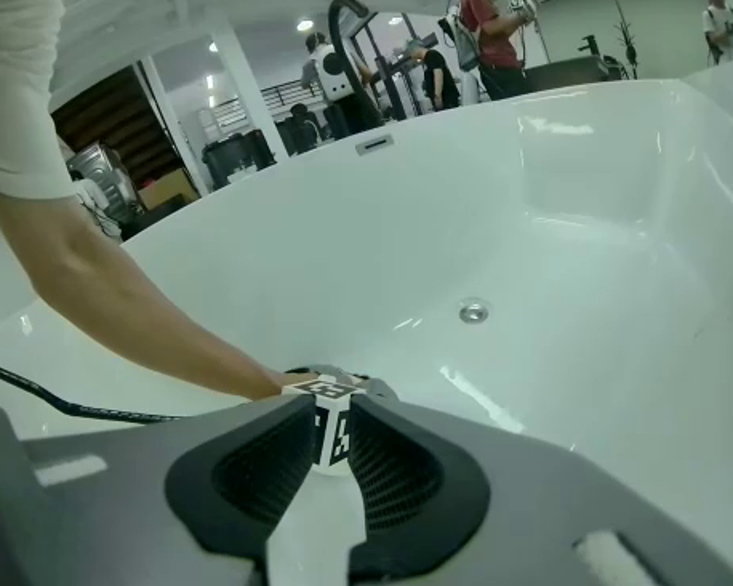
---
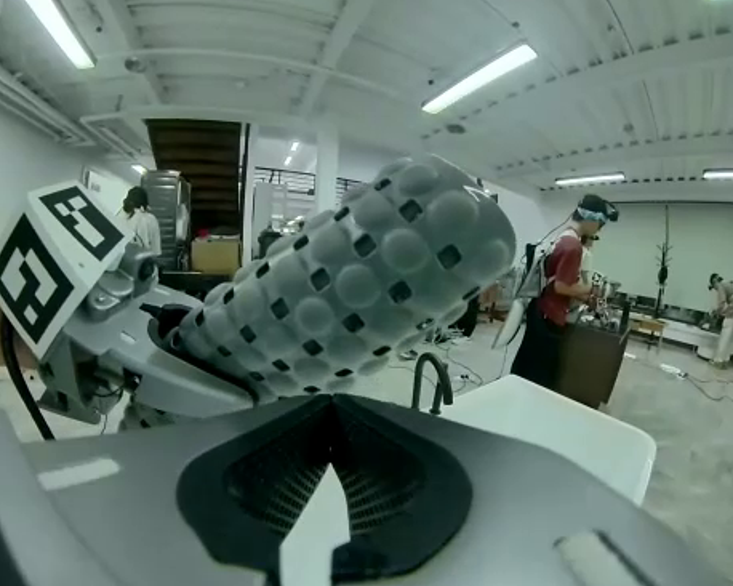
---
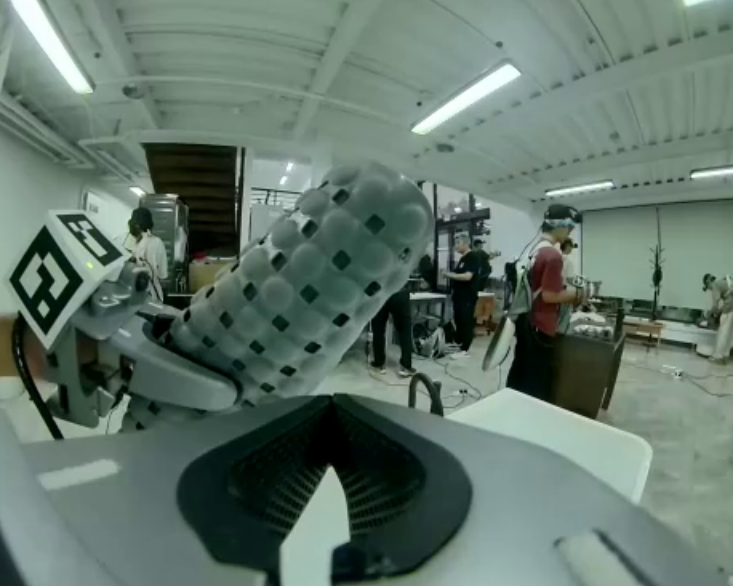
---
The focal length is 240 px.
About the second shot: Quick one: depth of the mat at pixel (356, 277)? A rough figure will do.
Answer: approx. 122 mm
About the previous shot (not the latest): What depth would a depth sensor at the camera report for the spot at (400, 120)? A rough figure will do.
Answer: approx. 2698 mm
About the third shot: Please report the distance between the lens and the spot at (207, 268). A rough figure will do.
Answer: approx. 2233 mm
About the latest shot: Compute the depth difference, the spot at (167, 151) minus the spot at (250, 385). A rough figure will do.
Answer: approx. 1979 mm
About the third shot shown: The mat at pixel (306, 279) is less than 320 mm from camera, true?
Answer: yep
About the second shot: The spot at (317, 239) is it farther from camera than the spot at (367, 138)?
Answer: nope
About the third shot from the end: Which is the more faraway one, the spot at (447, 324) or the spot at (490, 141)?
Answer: the spot at (490, 141)
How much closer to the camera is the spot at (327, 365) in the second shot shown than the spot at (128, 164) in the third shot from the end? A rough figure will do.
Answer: 2083 mm
